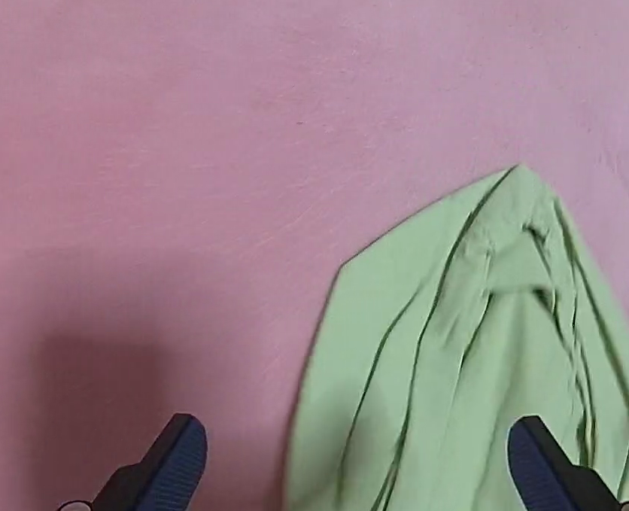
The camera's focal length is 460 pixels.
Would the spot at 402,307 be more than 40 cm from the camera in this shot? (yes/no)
No

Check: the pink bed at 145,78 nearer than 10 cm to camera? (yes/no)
No

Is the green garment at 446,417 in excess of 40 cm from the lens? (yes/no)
No

